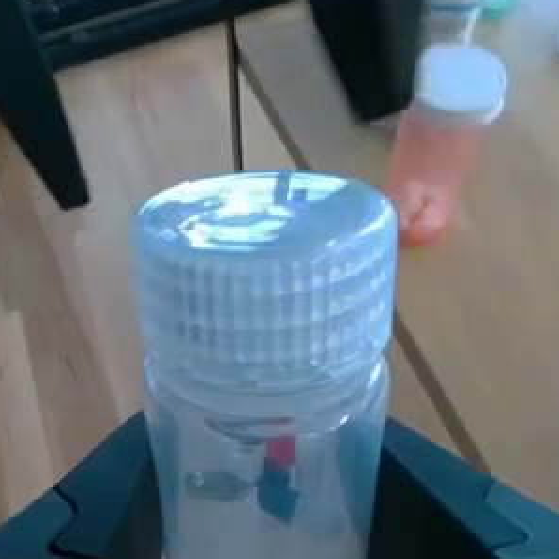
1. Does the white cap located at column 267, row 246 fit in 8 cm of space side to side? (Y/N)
Y
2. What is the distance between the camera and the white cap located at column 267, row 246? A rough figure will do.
7 cm
